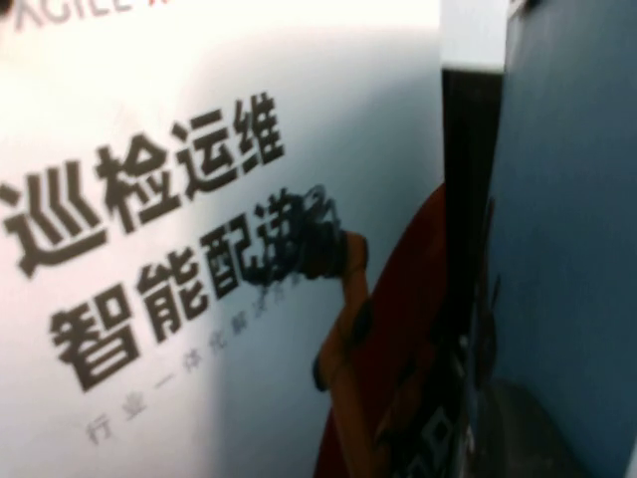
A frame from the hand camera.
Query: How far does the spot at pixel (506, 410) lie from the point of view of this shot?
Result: Approximately 9.4 cm.
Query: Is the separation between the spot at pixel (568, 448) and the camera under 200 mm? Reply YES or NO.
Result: YES.
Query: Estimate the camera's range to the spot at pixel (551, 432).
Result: Approximately 8.8 cm.
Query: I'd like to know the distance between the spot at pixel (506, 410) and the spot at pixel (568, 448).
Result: Approximately 1.2 cm.
